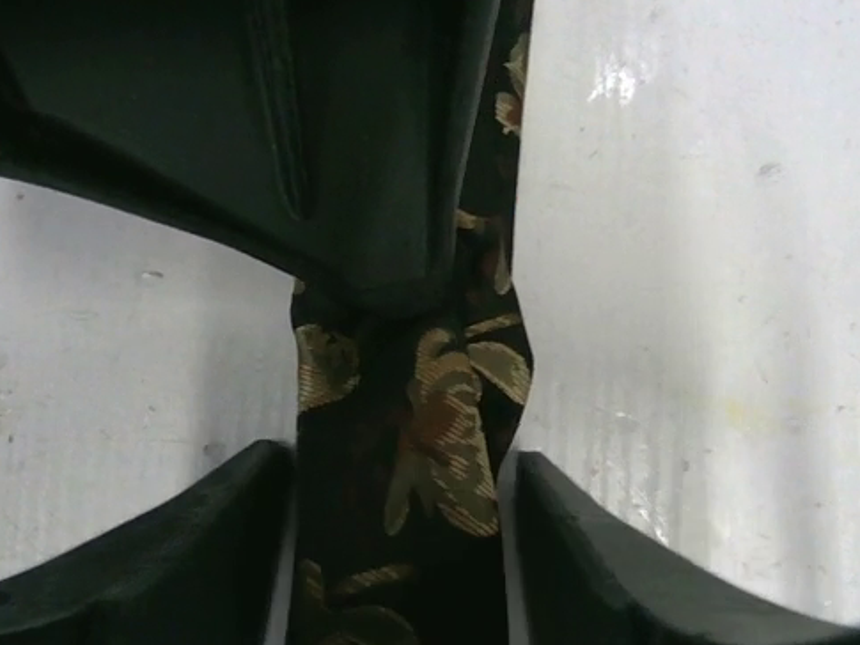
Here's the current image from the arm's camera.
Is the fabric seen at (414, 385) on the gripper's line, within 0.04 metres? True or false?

True.

